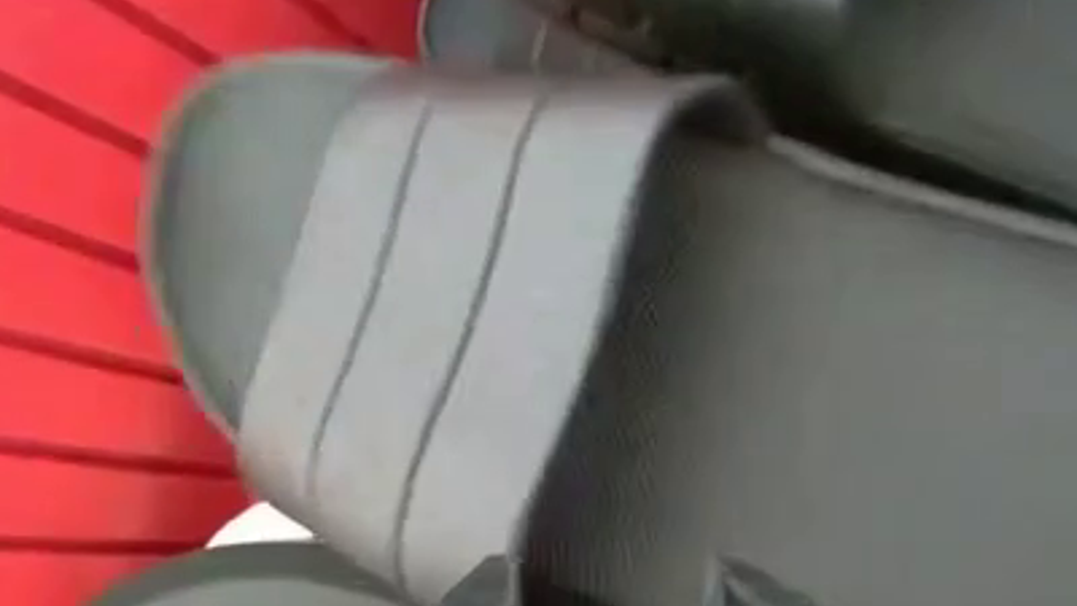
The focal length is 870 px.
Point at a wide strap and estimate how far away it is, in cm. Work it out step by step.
Pixel: (477, 197)
Opposite edges: (312, 526), (578, 82)
Span in the image = sqrt((578 - 312)^2 + (526 - 82)^2) = 518 px
True span ≈ 9.8 cm
Depth = focal length * true span / span in the image = 870 * 9.8 / 518 = 16.5 cm
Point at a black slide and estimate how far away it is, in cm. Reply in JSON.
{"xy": [577, 329], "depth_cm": 14.5}
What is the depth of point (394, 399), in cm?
16.4
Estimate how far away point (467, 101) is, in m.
0.160
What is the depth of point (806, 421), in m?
0.162
